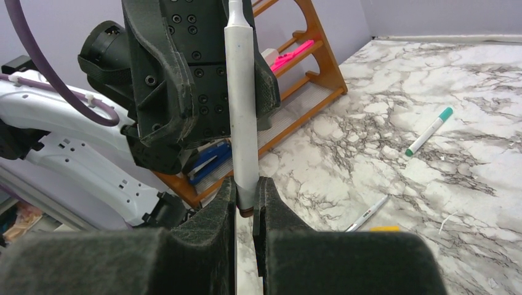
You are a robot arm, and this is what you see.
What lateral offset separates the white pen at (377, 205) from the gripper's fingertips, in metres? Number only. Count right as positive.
0.186
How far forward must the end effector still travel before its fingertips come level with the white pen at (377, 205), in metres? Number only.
0.113
